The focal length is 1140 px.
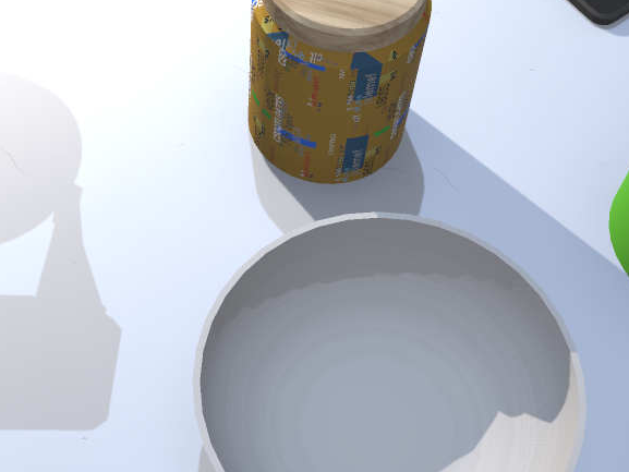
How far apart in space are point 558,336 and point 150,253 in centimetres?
19.5

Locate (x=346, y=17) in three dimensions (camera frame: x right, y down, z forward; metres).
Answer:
(0.013, -0.091, 0.473)

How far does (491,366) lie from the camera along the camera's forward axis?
506mm

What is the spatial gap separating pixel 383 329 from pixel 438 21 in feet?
0.648

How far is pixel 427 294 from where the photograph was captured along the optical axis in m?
0.517

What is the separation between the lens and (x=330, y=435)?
1.632 feet

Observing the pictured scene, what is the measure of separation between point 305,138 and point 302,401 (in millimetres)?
122

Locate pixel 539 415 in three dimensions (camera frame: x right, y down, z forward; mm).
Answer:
(95, 76, 482)

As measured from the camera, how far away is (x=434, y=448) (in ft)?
1.633

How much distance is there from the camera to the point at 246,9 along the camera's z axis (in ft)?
2.046

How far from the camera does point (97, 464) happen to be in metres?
0.487

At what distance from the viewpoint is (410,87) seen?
0.530 m

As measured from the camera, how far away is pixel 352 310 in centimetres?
51.9

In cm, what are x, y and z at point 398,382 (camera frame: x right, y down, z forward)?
(3.8, 6.6, 51.3)

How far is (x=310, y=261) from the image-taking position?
1.652ft
